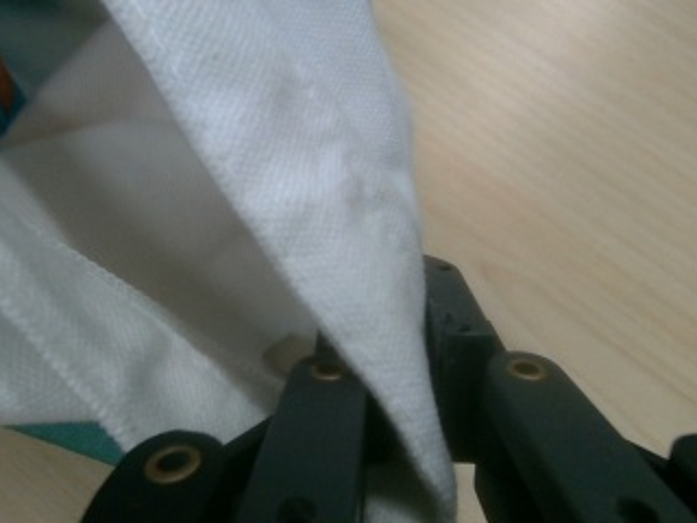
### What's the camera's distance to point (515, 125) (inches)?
Its depth is about 8.6 in.

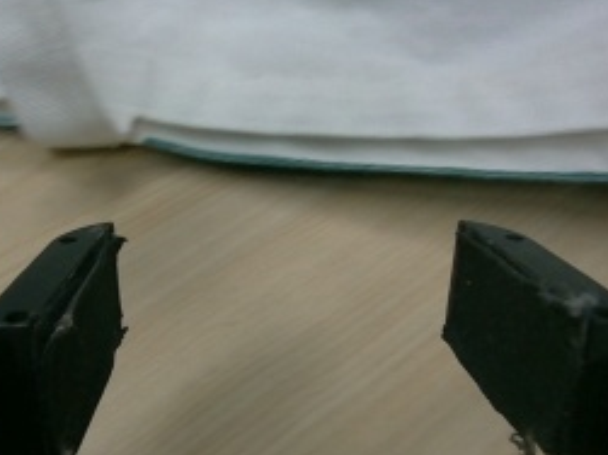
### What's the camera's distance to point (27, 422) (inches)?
Its depth is about 2.6 in.

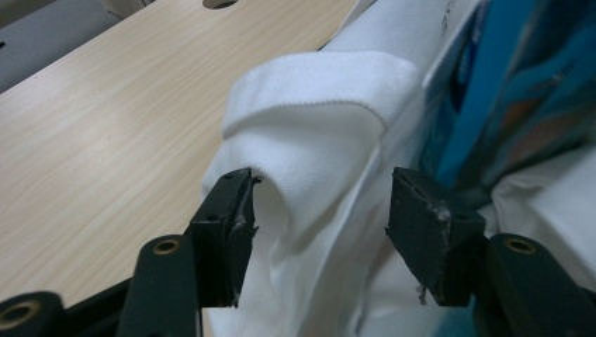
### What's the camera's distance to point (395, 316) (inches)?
Its depth is about 6.5 in.

